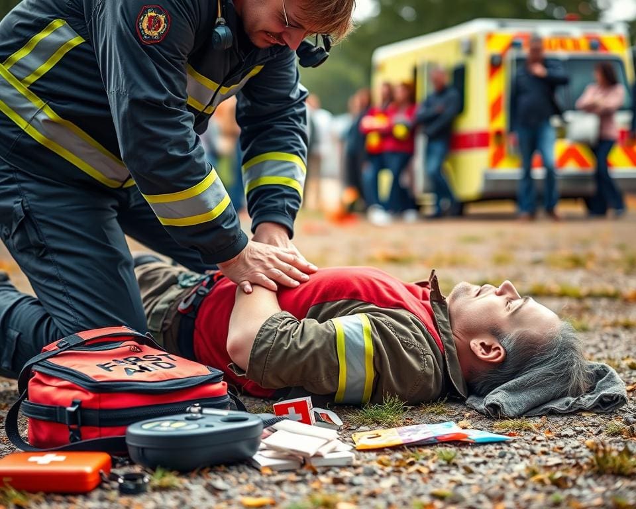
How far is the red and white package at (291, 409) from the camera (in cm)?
312.5
